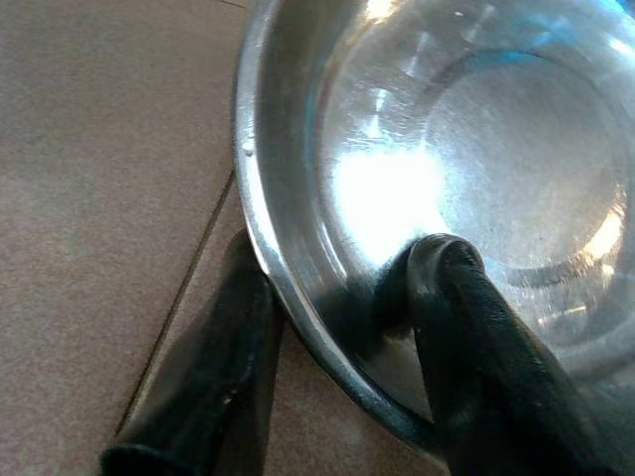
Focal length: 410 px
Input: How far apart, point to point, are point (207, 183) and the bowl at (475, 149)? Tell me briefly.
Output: Approximately 0.090 metres.
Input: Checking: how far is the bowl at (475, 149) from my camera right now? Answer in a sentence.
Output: The camera is 0.120 metres from the bowl at (475, 149).
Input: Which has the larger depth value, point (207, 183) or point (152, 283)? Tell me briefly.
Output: Farther: point (207, 183)
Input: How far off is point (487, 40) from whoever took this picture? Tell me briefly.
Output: Maybe 0.130 metres.
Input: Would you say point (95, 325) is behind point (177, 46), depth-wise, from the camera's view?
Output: no
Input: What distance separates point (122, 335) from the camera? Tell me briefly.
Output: 0.105 metres.
